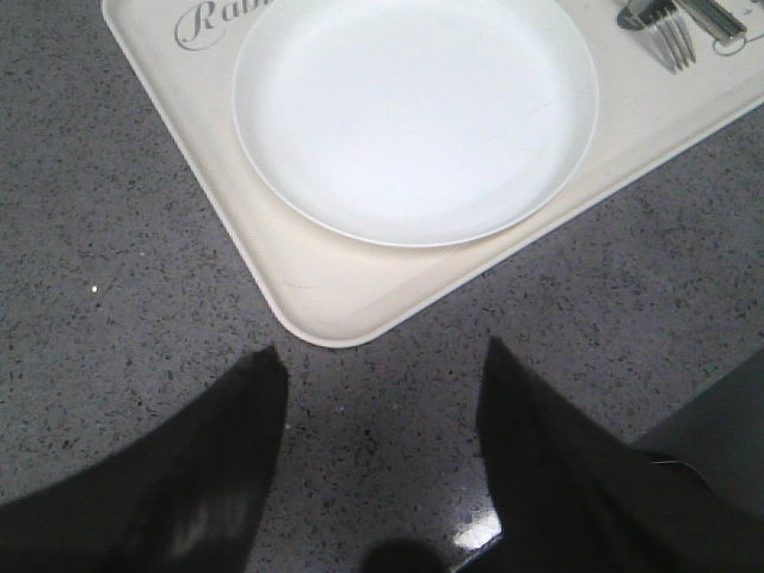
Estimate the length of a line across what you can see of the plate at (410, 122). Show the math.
True span ~ 17.9 cm
Edges: (235, 123), (595, 123)
Span in pixels = 595 - 235 = 360 px
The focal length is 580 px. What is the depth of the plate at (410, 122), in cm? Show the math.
Distance from the camera = focal length * true span / span in pixels = 580 * 17.9 / 360 = 28.8 cm
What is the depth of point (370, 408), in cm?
25.6
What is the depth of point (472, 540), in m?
0.23
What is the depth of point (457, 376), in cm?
26.1
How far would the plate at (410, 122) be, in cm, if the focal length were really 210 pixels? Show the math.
Distance from the camera = focal length * true span / span in pixels = 210 * 17.9 / 360 = 10.4 cm
